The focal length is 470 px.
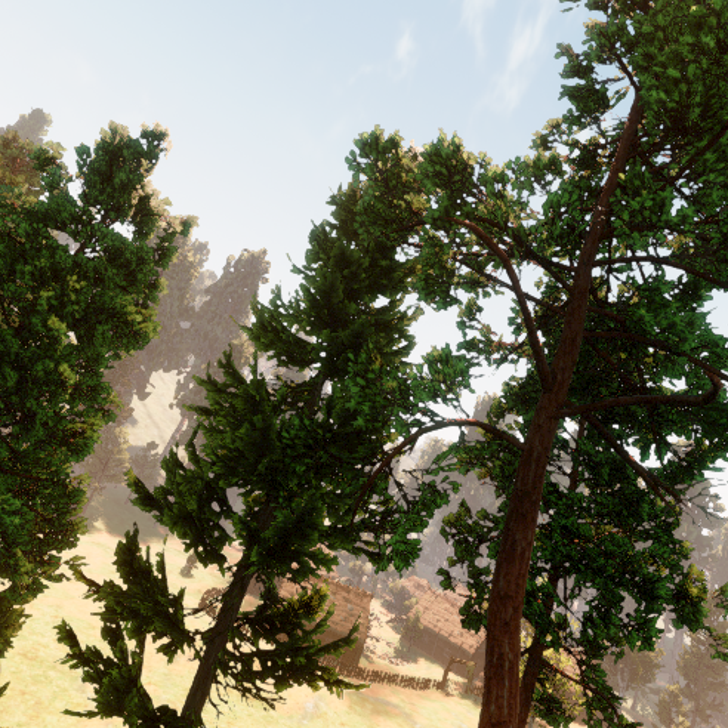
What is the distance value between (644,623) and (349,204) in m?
19.0

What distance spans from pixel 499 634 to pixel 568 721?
45.9 ft

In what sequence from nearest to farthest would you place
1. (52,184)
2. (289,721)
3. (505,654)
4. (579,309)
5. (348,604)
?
(505,654) < (52,184) < (579,309) < (289,721) < (348,604)

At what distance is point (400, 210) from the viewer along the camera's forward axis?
16.7 m

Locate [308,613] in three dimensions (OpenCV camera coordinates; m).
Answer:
(-2.35, 10.56, 20.44)

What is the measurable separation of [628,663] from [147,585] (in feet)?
273

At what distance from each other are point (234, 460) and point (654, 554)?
15.4 metres

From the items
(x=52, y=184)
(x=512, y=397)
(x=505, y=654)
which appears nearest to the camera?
(x=505, y=654)

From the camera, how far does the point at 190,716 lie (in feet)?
54.0

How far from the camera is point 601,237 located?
1547 cm

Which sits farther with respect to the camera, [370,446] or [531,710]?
[531,710]

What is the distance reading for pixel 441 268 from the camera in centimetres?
1637

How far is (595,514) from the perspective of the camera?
18.3 meters

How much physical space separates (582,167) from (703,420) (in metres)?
12.2

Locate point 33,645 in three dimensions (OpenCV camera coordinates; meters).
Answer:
(-25.15, 21.38, 36.62)

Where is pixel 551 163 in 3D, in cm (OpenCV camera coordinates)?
(671, -721, 1676)

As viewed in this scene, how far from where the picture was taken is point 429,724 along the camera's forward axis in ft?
156

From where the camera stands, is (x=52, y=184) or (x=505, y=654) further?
(x=52, y=184)

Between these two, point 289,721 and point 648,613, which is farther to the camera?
point 289,721

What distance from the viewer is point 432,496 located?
50.2 ft

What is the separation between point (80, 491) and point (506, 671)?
40.6 ft

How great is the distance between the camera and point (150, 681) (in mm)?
37520

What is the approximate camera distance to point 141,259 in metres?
13.7
